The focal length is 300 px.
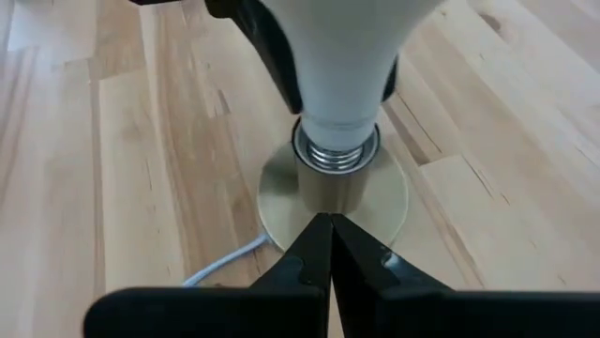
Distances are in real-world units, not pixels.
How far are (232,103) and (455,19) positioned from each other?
221mm

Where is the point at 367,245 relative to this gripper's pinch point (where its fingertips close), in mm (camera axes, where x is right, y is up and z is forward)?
(6, -1, -31)

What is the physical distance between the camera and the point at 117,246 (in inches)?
7.86

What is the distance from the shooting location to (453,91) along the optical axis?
0.242m

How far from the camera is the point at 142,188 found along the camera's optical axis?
0.219m

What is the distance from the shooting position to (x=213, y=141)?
0.234 metres

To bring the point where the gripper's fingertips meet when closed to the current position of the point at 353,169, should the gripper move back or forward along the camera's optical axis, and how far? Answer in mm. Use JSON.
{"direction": "forward", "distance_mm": 30}

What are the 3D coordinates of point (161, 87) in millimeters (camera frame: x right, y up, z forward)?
(-121, 73, 263)

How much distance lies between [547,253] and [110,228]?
0.923ft

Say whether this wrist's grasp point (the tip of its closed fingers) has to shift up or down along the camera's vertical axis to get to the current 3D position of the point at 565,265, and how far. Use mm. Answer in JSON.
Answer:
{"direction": "down", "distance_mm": 37}

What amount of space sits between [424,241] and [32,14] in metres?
0.443

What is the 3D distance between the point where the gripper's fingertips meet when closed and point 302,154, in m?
0.043

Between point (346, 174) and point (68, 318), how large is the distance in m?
0.187

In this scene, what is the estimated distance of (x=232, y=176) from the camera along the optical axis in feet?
0.719

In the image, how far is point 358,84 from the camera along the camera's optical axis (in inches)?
4.16

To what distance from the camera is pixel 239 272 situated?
188 millimetres

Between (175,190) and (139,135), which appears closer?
(175,190)

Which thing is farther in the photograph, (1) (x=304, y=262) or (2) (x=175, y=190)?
(2) (x=175, y=190)

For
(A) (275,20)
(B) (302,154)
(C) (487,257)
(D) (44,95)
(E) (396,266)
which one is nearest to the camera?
(E) (396,266)

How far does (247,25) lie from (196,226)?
0.429 ft

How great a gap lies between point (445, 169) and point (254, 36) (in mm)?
158

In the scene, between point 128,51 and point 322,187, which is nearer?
point 322,187

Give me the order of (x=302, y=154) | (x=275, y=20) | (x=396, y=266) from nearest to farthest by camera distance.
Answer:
(x=396, y=266), (x=275, y=20), (x=302, y=154)

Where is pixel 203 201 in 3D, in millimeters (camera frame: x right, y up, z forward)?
(-67, -21, 211)

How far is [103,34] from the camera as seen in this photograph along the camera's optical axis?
30.1cm

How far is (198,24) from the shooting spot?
29.9 cm

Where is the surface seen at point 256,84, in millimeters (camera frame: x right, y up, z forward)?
(-38, 74, 258)
